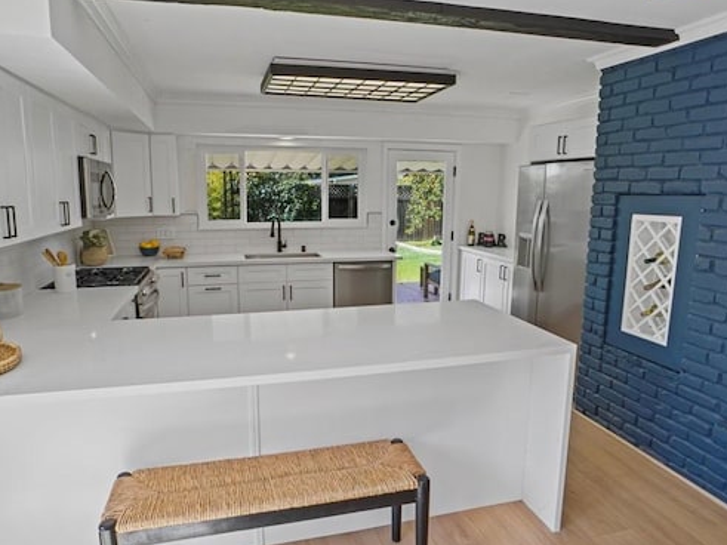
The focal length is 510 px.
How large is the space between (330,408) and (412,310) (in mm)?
758

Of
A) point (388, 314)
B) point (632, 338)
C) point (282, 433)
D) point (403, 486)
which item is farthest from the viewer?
point (632, 338)

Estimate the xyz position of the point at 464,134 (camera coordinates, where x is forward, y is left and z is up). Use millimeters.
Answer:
(5325, -1035, 1426)

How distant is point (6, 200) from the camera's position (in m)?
2.14

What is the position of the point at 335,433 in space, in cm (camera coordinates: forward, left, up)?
(222, 12, -70)

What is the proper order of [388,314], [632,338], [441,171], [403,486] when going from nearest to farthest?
[403,486], [388,314], [632,338], [441,171]

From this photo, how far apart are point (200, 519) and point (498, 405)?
1.41m

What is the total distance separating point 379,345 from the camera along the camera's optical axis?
212 centimetres

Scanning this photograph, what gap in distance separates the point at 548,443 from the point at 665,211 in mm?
1466

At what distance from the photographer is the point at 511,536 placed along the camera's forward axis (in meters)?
2.29

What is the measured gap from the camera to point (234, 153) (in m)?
5.26

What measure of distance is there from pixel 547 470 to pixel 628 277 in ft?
4.51

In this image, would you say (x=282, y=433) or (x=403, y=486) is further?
(x=282, y=433)

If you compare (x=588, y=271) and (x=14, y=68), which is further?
(x=588, y=271)

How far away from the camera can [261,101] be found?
4.70m

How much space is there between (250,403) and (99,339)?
709 millimetres

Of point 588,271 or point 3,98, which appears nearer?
point 3,98

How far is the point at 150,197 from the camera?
15.2 feet

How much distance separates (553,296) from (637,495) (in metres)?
1.97

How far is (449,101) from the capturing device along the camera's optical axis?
15.8ft

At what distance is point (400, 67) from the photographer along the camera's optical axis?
346cm

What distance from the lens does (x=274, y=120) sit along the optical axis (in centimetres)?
480

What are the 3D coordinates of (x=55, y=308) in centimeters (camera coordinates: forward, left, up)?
(280, 170, -20)
